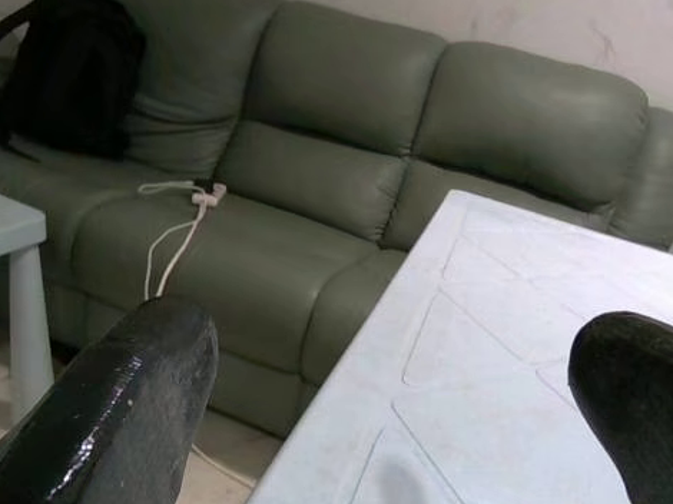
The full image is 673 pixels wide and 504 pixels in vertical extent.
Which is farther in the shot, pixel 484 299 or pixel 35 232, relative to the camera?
pixel 35 232

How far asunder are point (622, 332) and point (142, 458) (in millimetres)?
72

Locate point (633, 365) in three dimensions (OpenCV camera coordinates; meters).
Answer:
(0.044, 0.017, 0.083)

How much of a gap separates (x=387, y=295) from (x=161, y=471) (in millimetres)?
323

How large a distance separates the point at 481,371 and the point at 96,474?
0.947 feet

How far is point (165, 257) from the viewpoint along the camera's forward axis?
42.92 inches

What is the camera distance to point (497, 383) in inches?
12.40

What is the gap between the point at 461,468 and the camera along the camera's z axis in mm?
238

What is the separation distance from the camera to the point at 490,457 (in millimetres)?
250

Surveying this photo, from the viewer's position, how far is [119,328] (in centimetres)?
8.3

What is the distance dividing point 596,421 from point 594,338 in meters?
0.014

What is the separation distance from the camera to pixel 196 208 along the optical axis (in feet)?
4.127

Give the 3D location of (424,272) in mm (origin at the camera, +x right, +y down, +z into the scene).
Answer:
(70, 17, 458)

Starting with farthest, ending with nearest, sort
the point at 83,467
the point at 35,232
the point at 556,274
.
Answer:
the point at 35,232, the point at 556,274, the point at 83,467

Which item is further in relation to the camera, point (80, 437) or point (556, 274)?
point (556, 274)

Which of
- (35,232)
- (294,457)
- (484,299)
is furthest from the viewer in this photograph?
(35,232)

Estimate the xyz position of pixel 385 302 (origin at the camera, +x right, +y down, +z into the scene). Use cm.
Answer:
(3.3, 3.4, 38.3)

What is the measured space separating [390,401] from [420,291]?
0.501 ft

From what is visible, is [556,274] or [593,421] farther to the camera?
[556,274]

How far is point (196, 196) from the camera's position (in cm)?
129.7

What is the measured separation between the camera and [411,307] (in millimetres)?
386

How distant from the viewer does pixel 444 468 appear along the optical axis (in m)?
0.235

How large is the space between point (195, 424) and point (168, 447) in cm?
1.4
